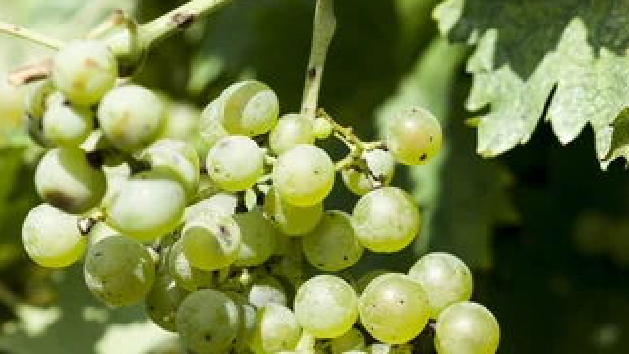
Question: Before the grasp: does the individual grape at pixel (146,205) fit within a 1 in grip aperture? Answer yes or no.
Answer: yes

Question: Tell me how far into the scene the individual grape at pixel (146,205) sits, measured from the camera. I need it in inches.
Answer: 15.3 in

